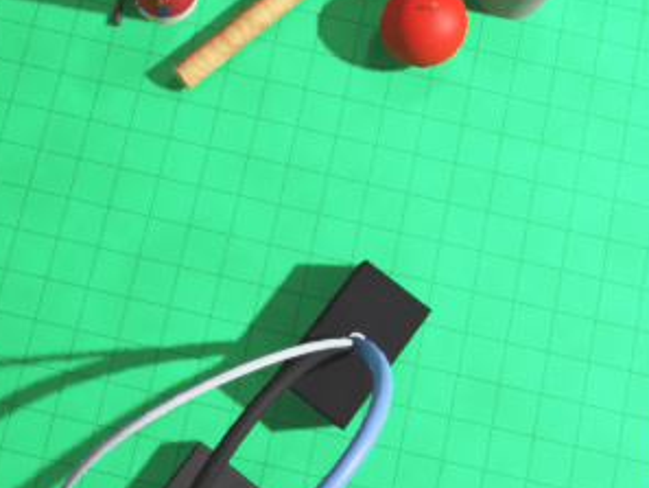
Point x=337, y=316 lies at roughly 72.0 centimetres from the camera.
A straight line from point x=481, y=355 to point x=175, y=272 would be 26.9 centimetres long.
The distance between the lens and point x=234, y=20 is 77.0 centimetres.
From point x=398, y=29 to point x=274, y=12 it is 11.1 centimetres.
